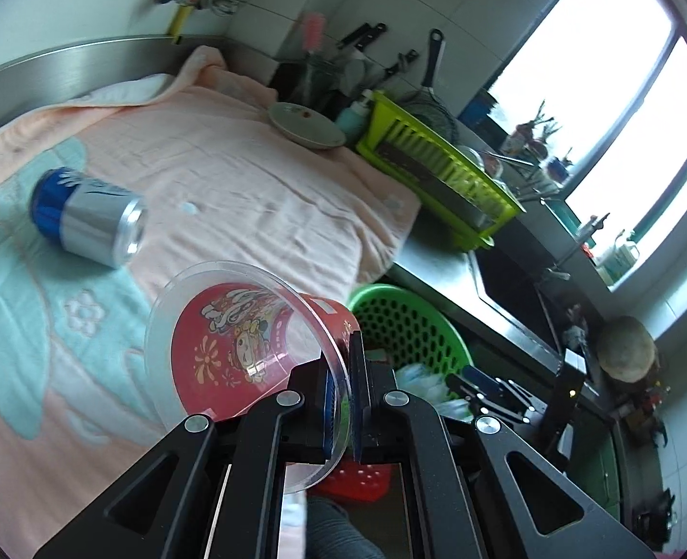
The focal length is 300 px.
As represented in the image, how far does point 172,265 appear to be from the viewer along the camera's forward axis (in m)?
0.241

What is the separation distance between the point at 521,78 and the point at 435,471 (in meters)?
1.077

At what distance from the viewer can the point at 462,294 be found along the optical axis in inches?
21.03

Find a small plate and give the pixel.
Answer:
(304,125)

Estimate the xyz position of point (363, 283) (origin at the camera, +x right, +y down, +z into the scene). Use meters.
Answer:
(0.031, 0.005, 0.445)

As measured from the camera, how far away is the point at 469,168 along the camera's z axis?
0.536m

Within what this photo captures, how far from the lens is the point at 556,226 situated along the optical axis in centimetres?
86.5

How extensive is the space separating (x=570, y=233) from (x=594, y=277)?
0.887 ft

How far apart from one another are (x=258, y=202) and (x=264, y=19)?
52.0 cm

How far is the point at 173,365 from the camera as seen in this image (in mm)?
126

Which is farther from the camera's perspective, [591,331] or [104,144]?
[591,331]

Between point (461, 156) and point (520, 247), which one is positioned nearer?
point (461, 156)

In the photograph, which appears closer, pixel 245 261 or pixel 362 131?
pixel 245 261

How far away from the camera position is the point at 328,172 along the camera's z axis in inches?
20.26

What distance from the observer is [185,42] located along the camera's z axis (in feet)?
1.265

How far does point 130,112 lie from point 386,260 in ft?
1.588

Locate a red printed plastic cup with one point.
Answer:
(240, 338)

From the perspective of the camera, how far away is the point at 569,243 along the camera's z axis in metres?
0.884

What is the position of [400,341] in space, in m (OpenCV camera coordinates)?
(0.106, 0.117, 0.539)
